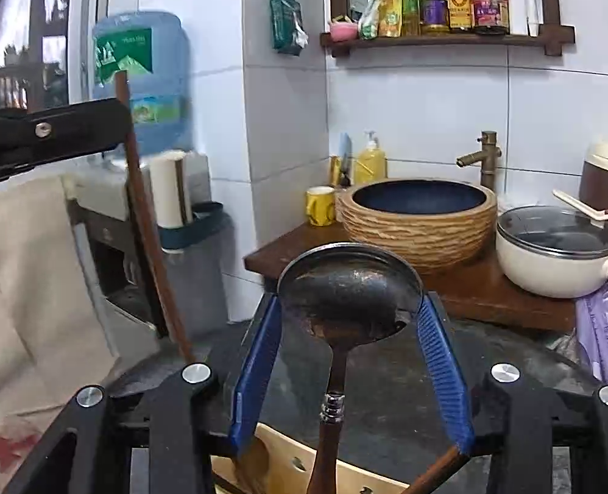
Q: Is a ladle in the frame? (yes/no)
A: yes
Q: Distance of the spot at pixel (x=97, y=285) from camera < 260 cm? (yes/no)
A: yes
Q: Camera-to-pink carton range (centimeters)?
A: I can't find the pink carton in this picture.
